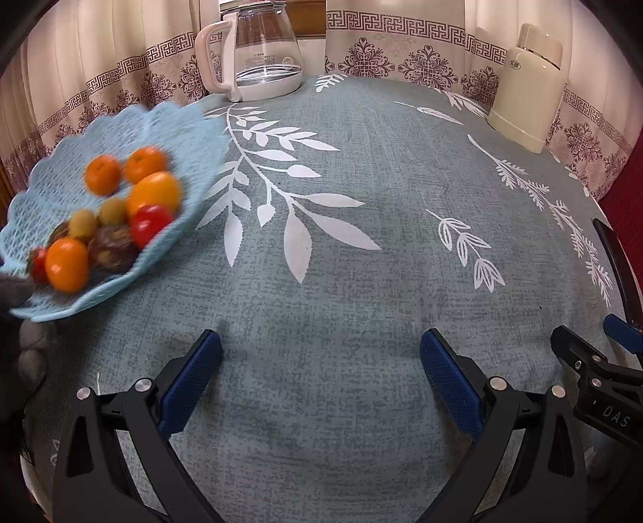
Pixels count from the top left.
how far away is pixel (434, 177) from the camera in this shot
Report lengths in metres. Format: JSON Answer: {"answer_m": 0.20}
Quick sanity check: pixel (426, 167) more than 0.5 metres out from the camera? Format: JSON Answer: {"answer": false}
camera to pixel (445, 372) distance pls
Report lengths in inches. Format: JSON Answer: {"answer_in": 3}
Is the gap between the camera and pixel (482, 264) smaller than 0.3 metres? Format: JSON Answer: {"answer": true}
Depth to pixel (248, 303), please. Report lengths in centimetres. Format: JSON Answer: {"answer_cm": 12}
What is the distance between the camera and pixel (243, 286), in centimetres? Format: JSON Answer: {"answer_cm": 13}
